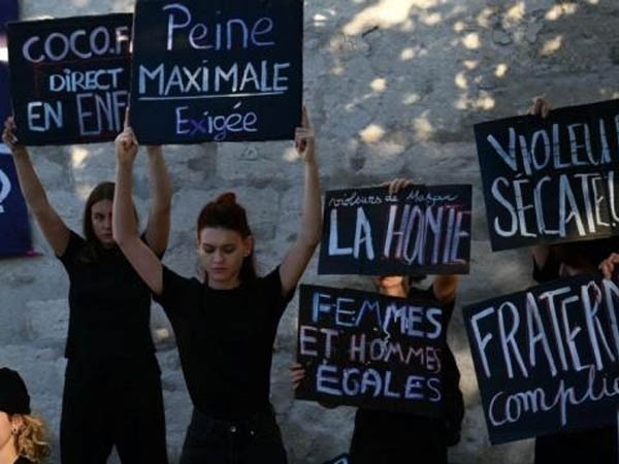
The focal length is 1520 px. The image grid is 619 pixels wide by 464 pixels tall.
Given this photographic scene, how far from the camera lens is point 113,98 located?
19.2ft

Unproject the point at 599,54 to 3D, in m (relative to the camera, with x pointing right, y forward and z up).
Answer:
(1.28, 6.68, 0.78)

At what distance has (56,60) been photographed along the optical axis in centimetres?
592

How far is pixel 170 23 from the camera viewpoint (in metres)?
5.66

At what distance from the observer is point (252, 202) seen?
7.24 m

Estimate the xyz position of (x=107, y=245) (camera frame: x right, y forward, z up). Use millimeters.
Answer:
(-778, 5870, -54)

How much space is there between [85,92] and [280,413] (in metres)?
2.04

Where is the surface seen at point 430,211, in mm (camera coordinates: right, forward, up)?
(437, 5467, 72)

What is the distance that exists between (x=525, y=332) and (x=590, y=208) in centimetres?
50

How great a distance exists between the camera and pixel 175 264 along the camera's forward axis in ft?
24.2

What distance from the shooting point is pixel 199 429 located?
5.15 m

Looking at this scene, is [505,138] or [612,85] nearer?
[505,138]

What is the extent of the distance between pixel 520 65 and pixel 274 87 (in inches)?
65.3

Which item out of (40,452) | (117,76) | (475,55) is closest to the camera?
(40,452)

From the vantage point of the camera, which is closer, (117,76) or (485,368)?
(485,368)

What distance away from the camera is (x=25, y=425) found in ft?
15.8

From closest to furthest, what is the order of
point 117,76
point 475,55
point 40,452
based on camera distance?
1. point 40,452
2. point 117,76
3. point 475,55

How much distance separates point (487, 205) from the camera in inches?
204

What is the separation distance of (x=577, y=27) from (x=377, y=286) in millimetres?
1746

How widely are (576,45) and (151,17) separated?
6.77ft

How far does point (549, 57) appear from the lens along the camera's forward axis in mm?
6752

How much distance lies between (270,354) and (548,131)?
1.23 metres

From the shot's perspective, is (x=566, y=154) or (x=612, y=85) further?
(x=612, y=85)
